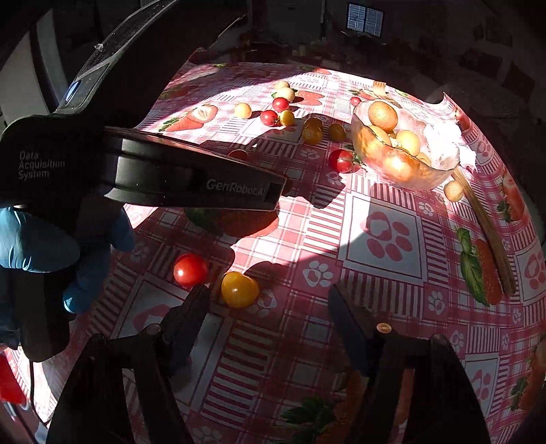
The spot at pixel column 246, row 87 is at a depth of 32.0 cm.
Looking at the spot at pixel column 408, row 192 and the yellow tomato at column 240, row 289, the camera sits closer to the yellow tomato at column 240, row 289.
Judging by eye, the spot at pixel column 253, row 125 is 23.4 cm from the camera.
Seen from the camera, the spot at pixel column 242, row 389 lies at a depth of 9.3 cm.
